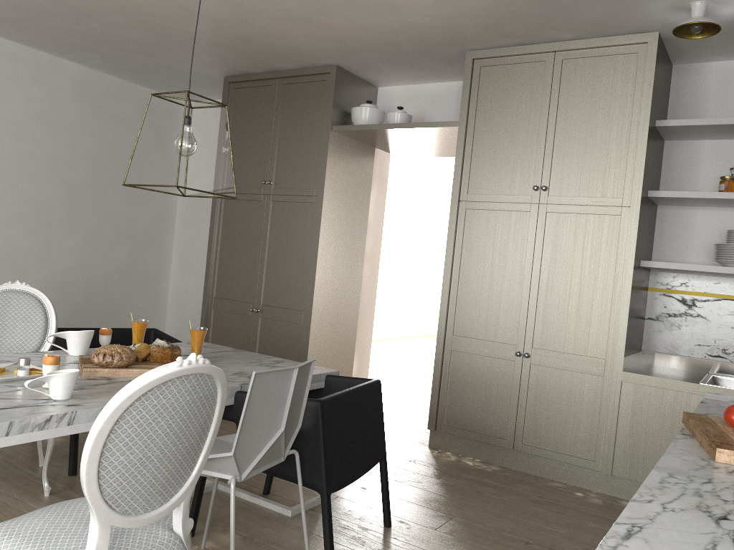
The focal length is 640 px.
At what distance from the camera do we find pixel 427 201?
9959 mm

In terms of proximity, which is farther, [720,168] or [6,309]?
[720,168]

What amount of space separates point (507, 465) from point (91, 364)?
2.33m

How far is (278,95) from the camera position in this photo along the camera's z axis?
4553 mm

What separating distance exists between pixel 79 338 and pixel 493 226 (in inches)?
88.5

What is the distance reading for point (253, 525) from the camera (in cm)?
248

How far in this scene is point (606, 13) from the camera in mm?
3048

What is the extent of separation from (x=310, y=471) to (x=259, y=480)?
96 centimetres

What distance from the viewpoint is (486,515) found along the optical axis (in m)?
2.83

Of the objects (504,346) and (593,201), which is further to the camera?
(504,346)

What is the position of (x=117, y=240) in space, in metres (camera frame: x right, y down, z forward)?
(-2.10, -0.29, 5.34)

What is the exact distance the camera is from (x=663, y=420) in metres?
3.12

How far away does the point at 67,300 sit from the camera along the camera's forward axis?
5.01m

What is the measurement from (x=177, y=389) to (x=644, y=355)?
3053mm

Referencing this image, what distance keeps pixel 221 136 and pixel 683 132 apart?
8.10ft

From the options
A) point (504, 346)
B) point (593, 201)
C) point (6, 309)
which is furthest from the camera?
point (504, 346)

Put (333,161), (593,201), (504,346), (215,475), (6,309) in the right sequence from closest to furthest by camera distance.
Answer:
(215,475) < (6,309) < (593,201) < (504,346) < (333,161)

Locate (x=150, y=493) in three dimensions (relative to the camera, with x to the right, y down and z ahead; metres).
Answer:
(-0.48, 0.49, 1.41)

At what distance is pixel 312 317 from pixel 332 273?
0.35 m

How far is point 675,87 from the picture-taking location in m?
3.63

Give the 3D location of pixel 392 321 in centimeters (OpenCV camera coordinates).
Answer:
(38, 68, 938)

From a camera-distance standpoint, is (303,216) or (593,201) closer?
(593,201)

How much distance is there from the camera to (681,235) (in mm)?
3587
